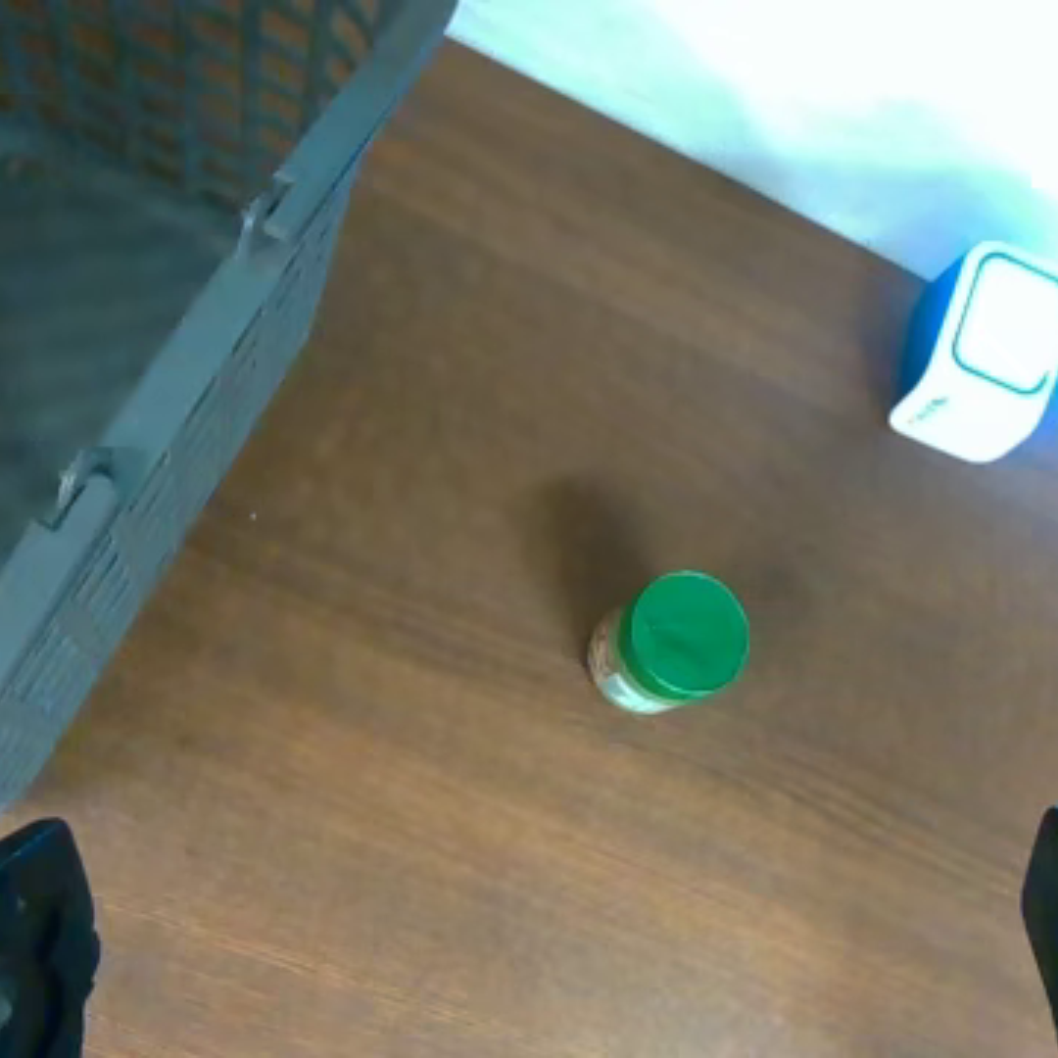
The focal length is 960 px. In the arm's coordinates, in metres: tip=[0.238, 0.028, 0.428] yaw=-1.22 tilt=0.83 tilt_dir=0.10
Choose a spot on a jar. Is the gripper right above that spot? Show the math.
Jar: at (668, 648)
Spot straight below the gripper: (335, 863)
Offset right in the picture: about 0.154 m
Offset up in the picture: about 0.107 m
Picture right, in the arm's axes = (cos(yaw), sin(yaw)) = (cos(-1.22), sin(-1.22)) = (0.344, -0.939)
Picture up, in the arm's axes = (-sin(yaw), cos(yaw)) = (0.939, 0.344)
Move = offset right * picture right + offset up * picture up = 0.154 * (0.344, -0.939) + 0.107 * (0.939, 0.344) = (0.153, -0.108) m
Target = tip + move = (0.238, 0.028) + (0.153, -0.108) = (0.391, -0.080) m
Length of the move = sqrt(0.153^2 + (-0.108)^2) = 0.187 m
Lined up (within 0.02 m)? 0.187 >= 0.02, so no
